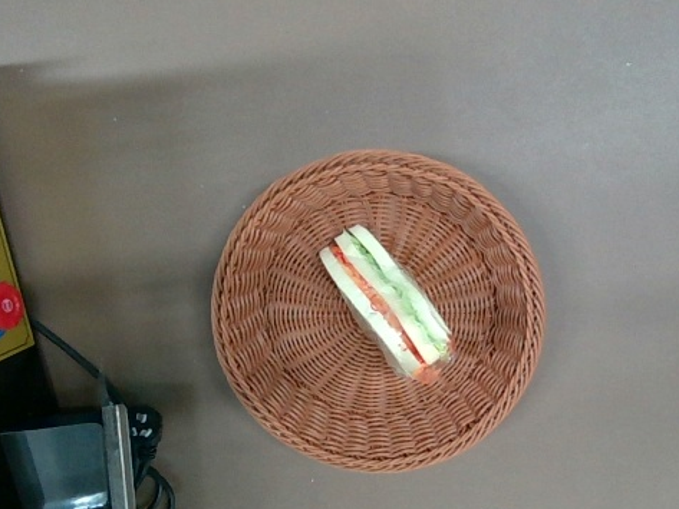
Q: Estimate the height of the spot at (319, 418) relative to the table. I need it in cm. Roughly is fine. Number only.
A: 2
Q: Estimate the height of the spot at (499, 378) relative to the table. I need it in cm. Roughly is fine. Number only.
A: 4
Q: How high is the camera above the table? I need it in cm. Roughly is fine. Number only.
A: 52
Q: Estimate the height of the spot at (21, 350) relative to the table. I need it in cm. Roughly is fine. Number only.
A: 3
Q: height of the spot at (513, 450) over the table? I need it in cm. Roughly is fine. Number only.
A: 0
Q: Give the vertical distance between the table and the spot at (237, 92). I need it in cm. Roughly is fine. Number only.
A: 0
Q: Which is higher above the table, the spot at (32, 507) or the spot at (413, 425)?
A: spot at (32, 507)
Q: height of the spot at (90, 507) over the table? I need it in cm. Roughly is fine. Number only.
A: 7
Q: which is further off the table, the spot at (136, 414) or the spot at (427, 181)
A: spot at (427, 181)
